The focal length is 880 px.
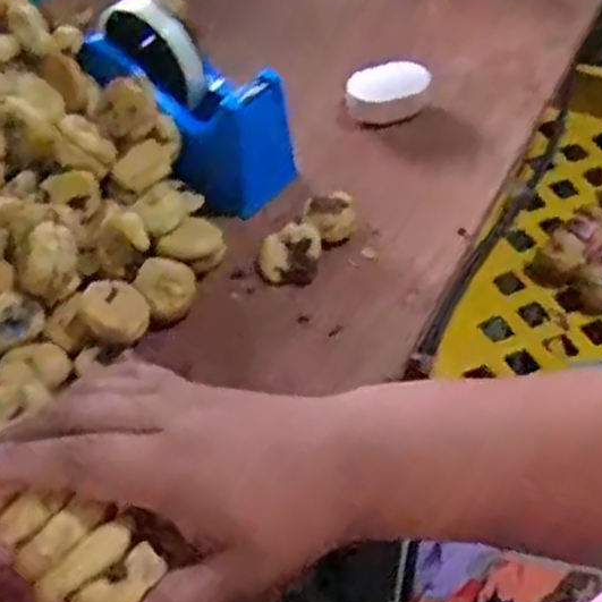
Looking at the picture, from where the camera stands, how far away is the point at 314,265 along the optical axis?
1.819 feet

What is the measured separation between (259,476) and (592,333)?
0.524 metres

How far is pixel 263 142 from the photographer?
57.4cm

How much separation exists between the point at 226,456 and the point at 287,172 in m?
0.306

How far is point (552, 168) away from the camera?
2.941ft

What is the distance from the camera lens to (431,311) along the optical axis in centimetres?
54.6

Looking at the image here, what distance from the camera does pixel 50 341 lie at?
20.30 inches

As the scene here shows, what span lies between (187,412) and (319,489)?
0.060 m

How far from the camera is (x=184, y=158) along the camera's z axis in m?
0.593

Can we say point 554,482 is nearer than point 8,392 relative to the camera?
Yes

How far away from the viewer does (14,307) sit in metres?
0.512

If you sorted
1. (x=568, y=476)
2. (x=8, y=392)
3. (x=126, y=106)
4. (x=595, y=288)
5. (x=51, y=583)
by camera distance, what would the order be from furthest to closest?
(x=595, y=288) > (x=126, y=106) > (x=8, y=392) > (x=568, y=476) > (x=51, y=583)

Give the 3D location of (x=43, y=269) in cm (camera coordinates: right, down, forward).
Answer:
(-14.5, -1.8, 49.8)

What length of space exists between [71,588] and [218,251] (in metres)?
0.274

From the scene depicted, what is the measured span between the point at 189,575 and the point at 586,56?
32.27 inches

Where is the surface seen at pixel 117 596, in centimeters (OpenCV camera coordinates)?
(-6.6, 10.6, 31.5)

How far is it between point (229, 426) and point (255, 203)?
0.282 m

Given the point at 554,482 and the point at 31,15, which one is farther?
the point at 31,15

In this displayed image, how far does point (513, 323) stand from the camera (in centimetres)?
78.1

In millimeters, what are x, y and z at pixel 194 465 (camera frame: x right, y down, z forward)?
(-40, 61, 327)

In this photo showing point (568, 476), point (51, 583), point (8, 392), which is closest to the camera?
point (51, 583)

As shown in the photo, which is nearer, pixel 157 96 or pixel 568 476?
pixel 568 476

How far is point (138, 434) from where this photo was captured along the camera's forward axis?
1.081 feet
